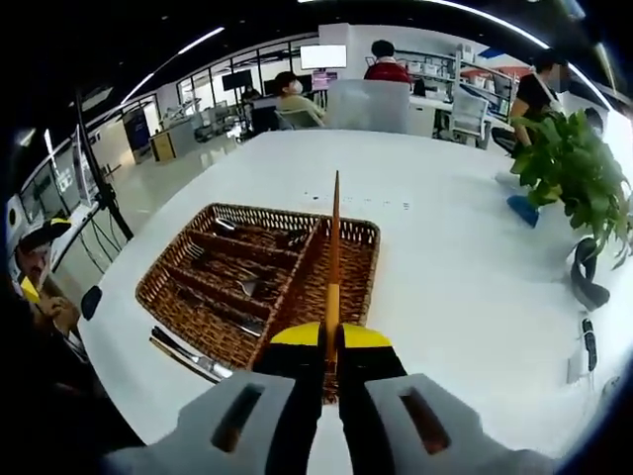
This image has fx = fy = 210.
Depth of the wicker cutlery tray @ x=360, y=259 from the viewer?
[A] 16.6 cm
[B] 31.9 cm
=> B
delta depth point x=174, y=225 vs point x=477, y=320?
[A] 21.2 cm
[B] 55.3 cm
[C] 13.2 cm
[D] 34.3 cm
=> A
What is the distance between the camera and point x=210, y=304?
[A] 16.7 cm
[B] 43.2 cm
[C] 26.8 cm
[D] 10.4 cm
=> C
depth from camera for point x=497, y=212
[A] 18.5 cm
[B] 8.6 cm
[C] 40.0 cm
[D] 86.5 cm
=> C
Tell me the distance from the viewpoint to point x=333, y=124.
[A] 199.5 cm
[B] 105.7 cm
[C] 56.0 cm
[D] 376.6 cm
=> B
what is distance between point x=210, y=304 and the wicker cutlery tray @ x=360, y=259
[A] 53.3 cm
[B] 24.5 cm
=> B
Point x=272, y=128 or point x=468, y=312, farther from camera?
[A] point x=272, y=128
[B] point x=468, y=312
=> A
